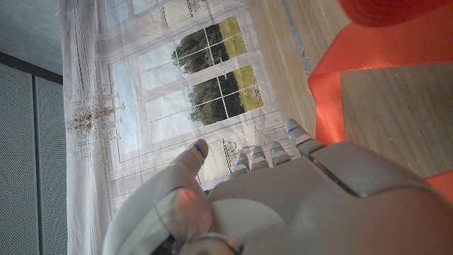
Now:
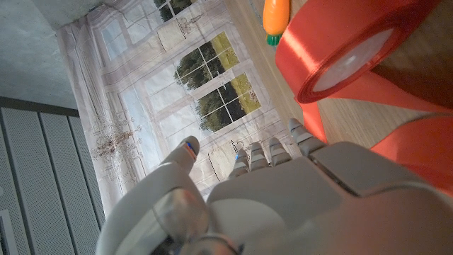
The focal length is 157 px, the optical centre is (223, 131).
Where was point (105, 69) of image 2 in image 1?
[100, 36]
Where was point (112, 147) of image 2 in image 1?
[90, 122]
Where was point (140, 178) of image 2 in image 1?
[113, 162]
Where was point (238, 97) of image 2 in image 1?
[238, 90]
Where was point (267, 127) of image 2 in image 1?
[266, 132]
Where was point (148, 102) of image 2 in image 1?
[138, 79]
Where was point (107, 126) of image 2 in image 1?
[90, 98]
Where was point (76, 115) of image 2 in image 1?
hidden
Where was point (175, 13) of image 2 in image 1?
out of view
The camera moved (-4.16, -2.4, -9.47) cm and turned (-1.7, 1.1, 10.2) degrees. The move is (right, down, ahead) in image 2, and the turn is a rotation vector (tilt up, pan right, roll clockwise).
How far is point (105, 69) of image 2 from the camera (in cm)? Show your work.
In image 1: (100, 36)
Lens distortion: small, but non-square pixels can throw off triangulation
Depth ≈ 76.8 cm
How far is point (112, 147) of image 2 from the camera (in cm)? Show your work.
In image 1: (90, 122)
Lens distortion: small
Without the rotation = (90, 122) rotated by (1.7, -1.1, -10.2) degrees = (85, 142)
Parallax in x = 85 - 112 = -27 px
Pixels from centre = 85 - 223 = -138 px
Depth = (focal length · move right - pixels from centre · move ahead) / parallax = (157 · (-4.16) - (-138) · (-9.47)) / (-27) = (-653.12 - 1306.86) / (-27) = -1959.98 / (-27) = 72.6 cm
